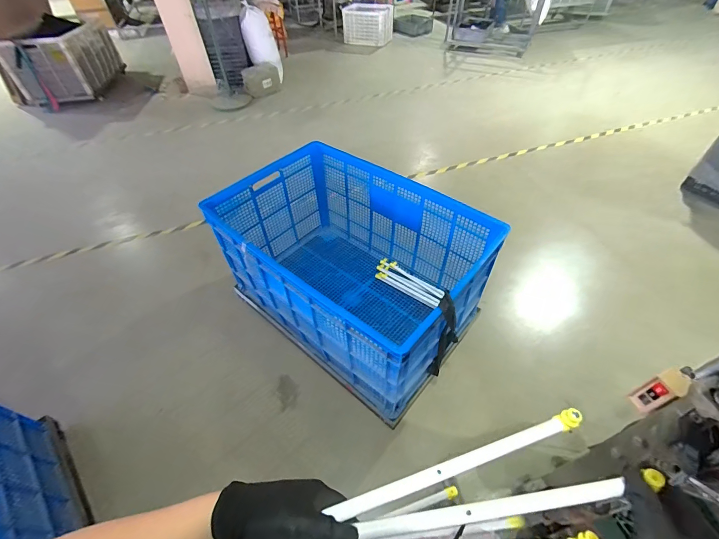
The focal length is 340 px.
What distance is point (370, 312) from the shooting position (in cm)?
173.5

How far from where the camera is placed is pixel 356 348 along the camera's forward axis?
3.814 feet

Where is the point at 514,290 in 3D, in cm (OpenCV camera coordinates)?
(109.1, 14.4, 237.7)

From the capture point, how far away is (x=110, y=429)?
1615mm

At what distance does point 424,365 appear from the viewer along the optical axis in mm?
1327

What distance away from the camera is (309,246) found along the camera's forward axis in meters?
2.022

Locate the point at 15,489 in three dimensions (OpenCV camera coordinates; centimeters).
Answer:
(-102.1, 65.3, 100.4)

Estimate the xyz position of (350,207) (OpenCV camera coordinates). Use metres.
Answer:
(-0.048, -0.345, 1.892)

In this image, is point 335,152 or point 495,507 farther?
point 335,152

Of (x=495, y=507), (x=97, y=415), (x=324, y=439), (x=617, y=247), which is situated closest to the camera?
(x=495, y=507)

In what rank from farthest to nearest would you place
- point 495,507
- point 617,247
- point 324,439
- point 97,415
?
point 617,247, point 97,415, point 324,439, point 495,507

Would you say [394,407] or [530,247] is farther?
[530,247]

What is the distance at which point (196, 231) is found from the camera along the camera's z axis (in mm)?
2330

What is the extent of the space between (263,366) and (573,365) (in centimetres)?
150.8

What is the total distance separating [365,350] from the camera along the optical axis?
1.141 m

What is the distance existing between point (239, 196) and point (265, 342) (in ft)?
2.333

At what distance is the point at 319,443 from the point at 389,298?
29.58 inches

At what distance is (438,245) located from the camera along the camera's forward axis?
1.604m

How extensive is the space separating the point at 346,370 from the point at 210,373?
2.592 ft

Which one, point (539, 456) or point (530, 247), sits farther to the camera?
point (530, 247)

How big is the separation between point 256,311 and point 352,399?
2.168 feet

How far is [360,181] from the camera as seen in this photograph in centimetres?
171.8

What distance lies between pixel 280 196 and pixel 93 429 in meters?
1.427
